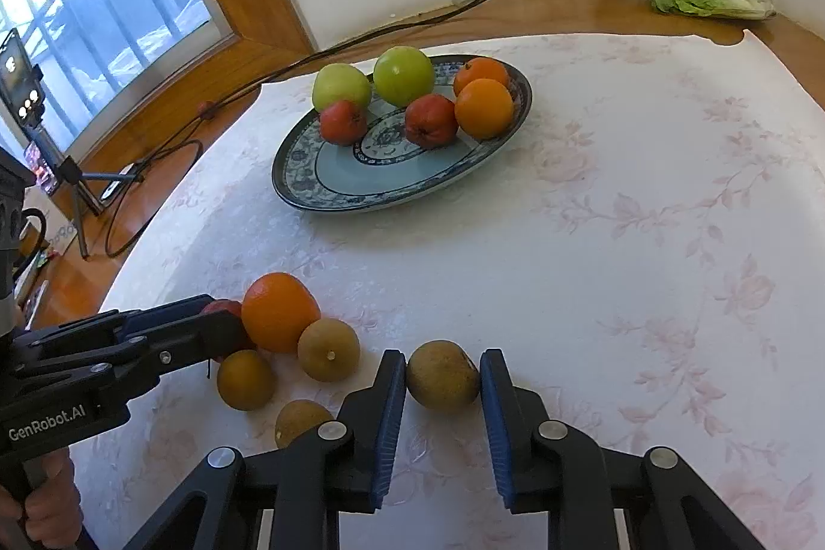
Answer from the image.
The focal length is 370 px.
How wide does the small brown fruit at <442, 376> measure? 2.2 centimetres
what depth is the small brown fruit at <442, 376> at 11.3 centimetres
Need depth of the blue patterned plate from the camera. 22.6 centimetres
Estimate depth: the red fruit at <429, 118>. 18.9 centimetres
